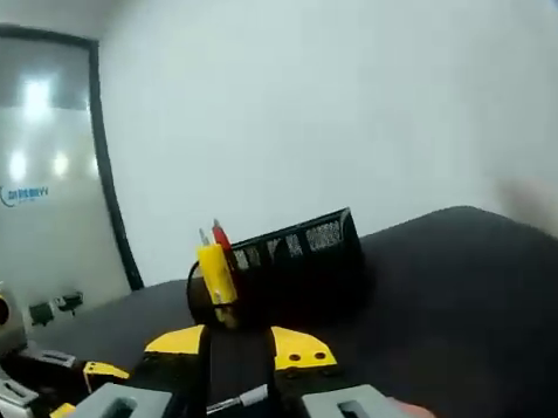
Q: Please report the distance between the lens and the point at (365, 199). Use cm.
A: 60.3
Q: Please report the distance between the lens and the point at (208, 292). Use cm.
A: 33.2
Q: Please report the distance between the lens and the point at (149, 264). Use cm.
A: 95.7
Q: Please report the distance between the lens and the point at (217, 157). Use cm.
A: 75.1
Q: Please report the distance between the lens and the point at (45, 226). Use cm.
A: 66.7
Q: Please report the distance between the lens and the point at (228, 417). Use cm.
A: 12.0
